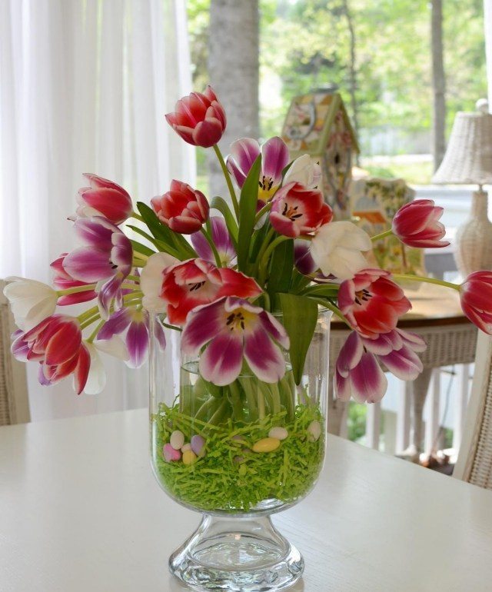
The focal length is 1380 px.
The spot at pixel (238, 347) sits 1.4 metres from the camera.
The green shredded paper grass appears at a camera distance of 1.5 metres.
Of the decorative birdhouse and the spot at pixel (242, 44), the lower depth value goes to the decorative birdhouse.
